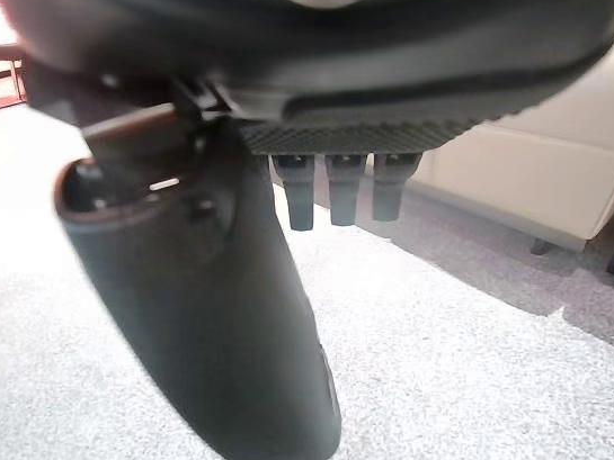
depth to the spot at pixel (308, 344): 8 cm
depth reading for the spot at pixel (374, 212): 13 cm
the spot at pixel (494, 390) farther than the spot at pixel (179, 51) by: 37 cm
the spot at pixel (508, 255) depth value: 63 cm
